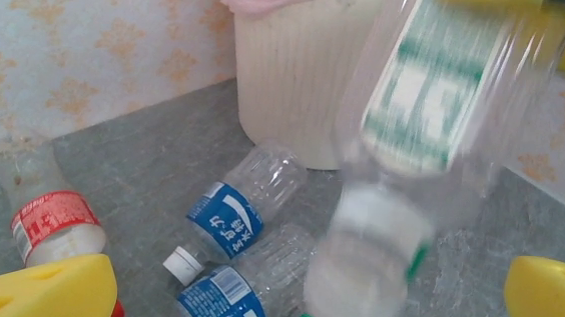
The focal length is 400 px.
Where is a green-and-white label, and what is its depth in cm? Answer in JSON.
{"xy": [422, 105], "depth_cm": 12.1}
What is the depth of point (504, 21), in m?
0.11
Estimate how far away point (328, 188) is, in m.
0.48
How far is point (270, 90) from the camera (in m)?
0.44
